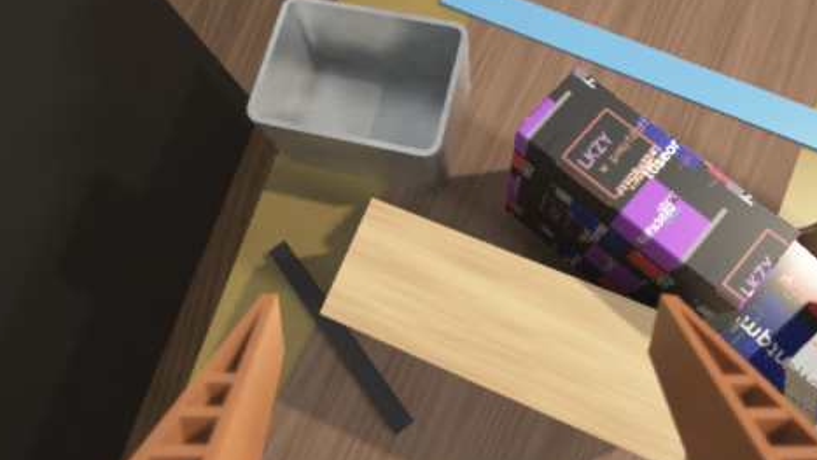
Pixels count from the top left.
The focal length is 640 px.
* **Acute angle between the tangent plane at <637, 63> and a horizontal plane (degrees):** 0
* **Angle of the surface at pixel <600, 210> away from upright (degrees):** 1
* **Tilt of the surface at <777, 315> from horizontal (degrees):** 0
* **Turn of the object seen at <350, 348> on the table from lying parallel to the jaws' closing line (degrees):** 52
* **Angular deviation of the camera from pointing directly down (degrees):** 14
